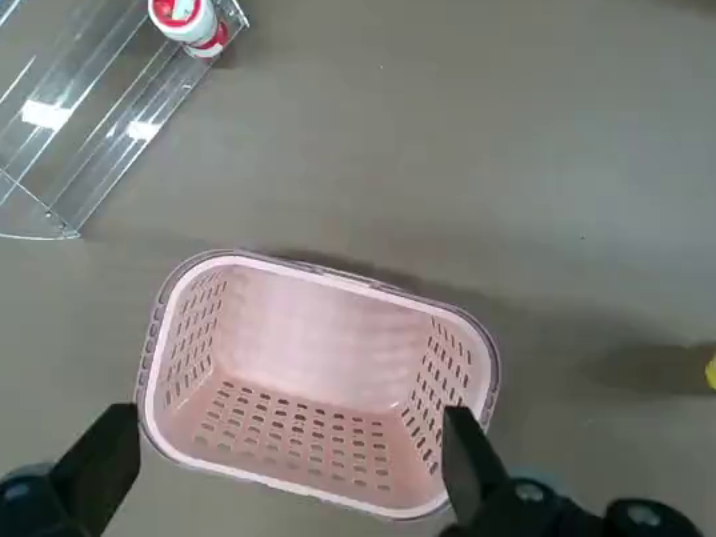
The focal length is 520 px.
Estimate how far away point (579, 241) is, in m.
0.60
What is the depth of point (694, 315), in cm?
60.4
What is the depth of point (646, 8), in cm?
56.9
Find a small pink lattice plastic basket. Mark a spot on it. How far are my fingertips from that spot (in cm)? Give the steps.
Where the fingertips would meet: pixel (293, 413), depth ≈ 15.6 cm
Small pink lattice plastic basket: pixel (294, 377), depth ≈ 61.0 cm
Forward = object depth − fingertip depth = 61.0 − 15.6 = 45.4 cm
Right of the fingertips ≈ -2.4 cm
Down from the fingertips ≈ 10.5 cm
Total distance = √(forward² + right² + down²) = √(45.4² + (-2.4)² + 10.5²) = 46.7 cm
